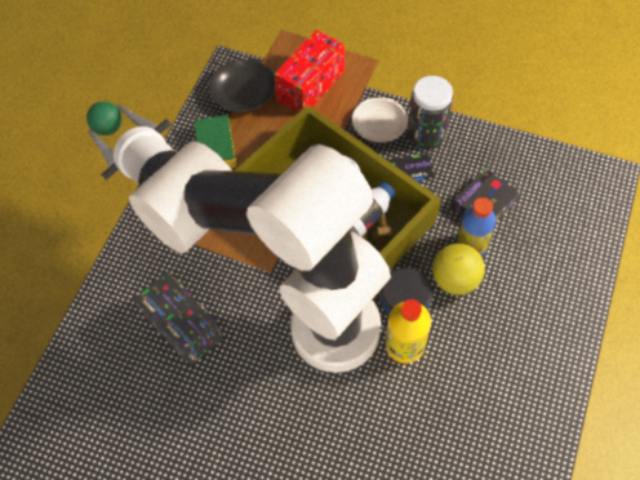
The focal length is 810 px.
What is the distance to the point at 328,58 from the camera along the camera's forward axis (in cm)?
149.6

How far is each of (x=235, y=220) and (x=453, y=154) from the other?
567 millimetres

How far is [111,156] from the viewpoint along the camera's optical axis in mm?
1267

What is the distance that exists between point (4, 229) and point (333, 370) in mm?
1439

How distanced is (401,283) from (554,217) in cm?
31.3

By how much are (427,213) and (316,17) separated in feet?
5.12

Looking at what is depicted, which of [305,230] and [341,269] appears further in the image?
[341,269]

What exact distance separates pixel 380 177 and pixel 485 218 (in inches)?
8.84

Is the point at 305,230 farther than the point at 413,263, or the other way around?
the point at 413,263

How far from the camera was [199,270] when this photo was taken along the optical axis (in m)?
1.38

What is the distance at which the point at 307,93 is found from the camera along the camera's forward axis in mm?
1488

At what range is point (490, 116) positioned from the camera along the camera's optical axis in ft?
8.22

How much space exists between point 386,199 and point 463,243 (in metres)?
0.15

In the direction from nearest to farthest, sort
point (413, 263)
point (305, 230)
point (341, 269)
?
point (305, 230) → point (341, 269) → point (413, 263)

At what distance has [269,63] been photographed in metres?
1.59

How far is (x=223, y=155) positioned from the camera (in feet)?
4.76

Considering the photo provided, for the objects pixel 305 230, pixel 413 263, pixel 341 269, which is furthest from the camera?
pixel 413 263

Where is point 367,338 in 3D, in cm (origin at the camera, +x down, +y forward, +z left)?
(15.6, 127.2, -7.4)

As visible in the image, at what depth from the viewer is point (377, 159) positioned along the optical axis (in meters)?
1.39

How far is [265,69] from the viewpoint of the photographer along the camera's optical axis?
1560 millimetres

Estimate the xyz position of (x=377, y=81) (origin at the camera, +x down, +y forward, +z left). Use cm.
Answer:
(-50.3, 258.1, -18.3)

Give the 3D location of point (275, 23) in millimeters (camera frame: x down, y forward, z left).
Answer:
(-718, 2710, 148)
